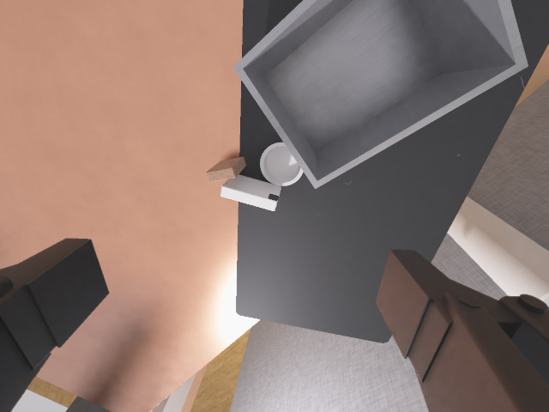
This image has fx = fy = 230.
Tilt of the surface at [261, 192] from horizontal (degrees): 89°
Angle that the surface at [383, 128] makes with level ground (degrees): 90°
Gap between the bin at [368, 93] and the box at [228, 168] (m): 0.075 m
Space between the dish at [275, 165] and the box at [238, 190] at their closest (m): 0.005 m
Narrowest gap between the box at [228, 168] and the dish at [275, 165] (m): 0.022 m
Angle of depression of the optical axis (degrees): 62°
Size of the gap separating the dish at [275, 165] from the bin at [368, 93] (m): 0.007 m
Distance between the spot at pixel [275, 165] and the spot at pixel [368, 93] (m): 0.133 m
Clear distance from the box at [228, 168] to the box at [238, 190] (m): 0.007 m
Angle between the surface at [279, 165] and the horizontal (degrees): 0°
